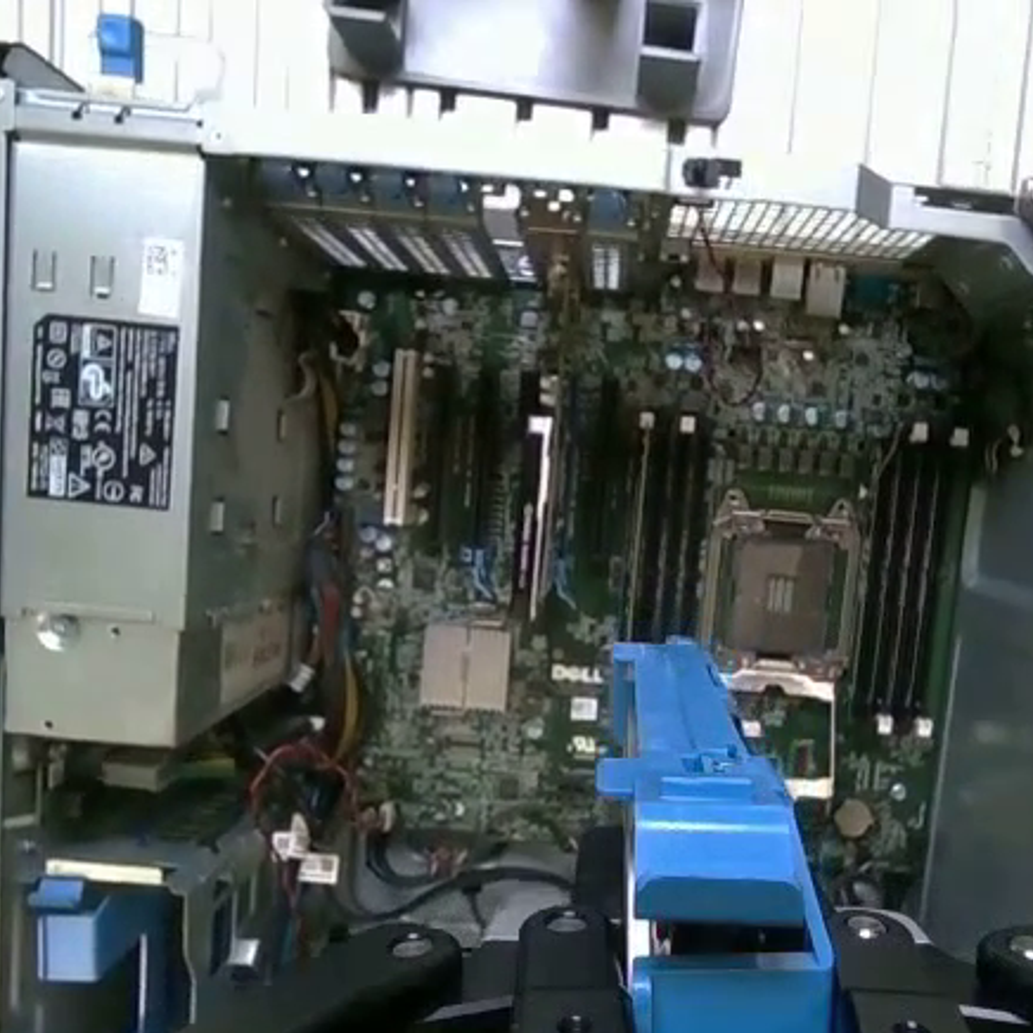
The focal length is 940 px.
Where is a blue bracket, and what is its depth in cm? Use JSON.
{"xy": [733, 1029], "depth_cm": 10.6}
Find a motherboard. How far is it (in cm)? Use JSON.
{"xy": [574, 475], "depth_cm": 47.7}
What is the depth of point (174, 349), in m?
0.327
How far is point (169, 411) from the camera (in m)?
0.329
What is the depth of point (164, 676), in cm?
34.0
